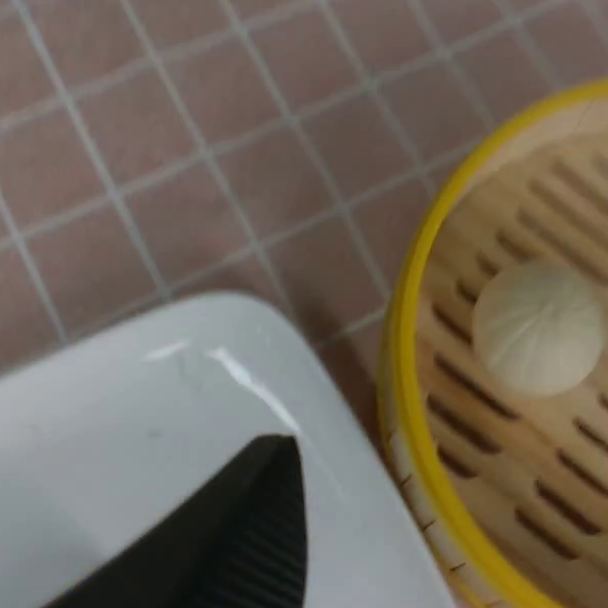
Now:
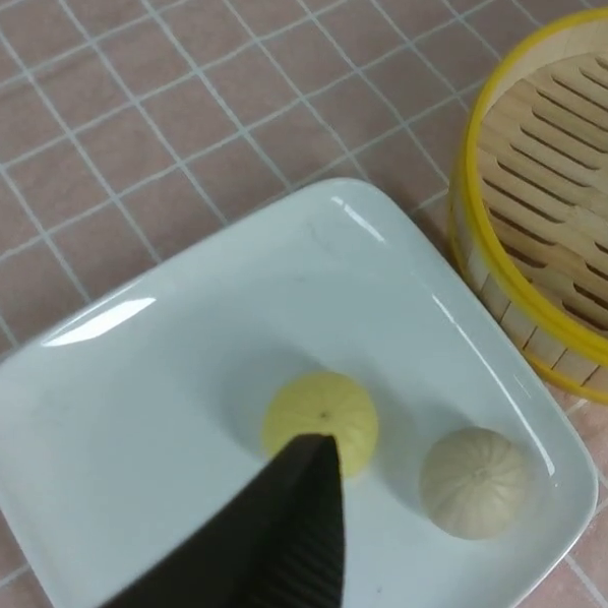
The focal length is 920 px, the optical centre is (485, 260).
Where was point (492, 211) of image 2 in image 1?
[438, 363]
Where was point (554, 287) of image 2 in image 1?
[507, 486]
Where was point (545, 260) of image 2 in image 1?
[500, 443]
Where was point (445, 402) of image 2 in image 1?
out of view
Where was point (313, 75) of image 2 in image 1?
[226, 119]
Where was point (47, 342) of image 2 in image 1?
out of view
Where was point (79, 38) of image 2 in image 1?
out of view
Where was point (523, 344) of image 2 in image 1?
[452, 565]
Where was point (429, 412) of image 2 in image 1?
out of view
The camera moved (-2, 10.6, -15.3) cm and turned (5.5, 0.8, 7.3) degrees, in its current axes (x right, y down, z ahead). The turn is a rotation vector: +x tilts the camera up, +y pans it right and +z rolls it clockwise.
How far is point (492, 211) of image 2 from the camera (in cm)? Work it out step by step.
Match in image 1: (438, 363)
Lens distortion: small
Corrected for the turn = (438, 363) rotated by (-5.5, -0.8, -7.3) degrees = (444, 460)
Disparity in y = 460 - 211 = 249 px
Pixels from centre = 460 - 260 = 200 px
Depth = (focal length * move down - pixels from centre * move ahead) / disparity = (920 * 10.6 - 200 * (-15.3)) / 249 = (9752 - (-3060)) / 249 = 12812 / 249 = 51.5 cm
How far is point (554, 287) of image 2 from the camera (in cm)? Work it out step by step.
Match in image 1: (507, 486)
Lens distortion: small
Corrected for the turn = (507, 486) rotated by (-5.5, -0.8, -7.3) degrees = (530, 578)
Disparity in y = 578 - 287 = 291 px
Pixels from centre = 578 - 260 = 318 px
Depth = (focal length * move down - pixels from centre * move ahead) / disparity = (920 * 10.6 - 318 * (-15.3)) / 291 = (9752 - (-4865.4)) / 291 = 14617.4 / 291 = 50.2 cm
